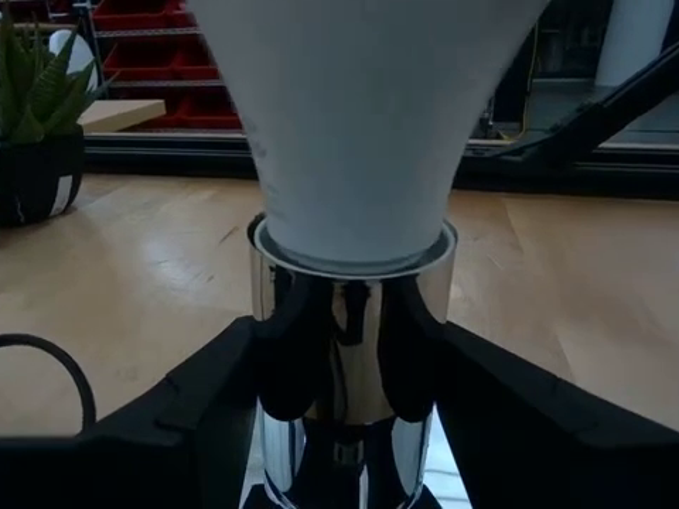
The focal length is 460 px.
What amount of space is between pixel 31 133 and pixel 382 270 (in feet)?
0.884

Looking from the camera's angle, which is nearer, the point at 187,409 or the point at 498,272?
the point at 187,409

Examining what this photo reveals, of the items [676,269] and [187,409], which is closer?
[187,409]

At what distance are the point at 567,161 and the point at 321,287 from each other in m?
0.304

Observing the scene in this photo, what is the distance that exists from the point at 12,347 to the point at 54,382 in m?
0.036

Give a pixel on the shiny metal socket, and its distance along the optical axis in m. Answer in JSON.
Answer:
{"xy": [351, 347], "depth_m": 0.085}

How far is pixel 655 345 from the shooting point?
0.597ft

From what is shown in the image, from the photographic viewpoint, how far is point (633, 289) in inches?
8.68

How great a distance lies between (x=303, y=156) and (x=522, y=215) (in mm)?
260

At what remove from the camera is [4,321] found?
19.1 centimetres

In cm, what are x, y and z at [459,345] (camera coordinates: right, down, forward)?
(2.3, 1.8, 9.0)

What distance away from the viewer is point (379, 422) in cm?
9.3

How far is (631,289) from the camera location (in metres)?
0.221

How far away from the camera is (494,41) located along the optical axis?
0.214 feet

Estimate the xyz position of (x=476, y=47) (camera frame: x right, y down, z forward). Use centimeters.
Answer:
(1.9, -2.8, 6.5)

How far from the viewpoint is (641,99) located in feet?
0.941

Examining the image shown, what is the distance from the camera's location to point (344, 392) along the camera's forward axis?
89 mm

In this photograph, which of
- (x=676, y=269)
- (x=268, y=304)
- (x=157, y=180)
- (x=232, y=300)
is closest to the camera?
(x=268, y=304)
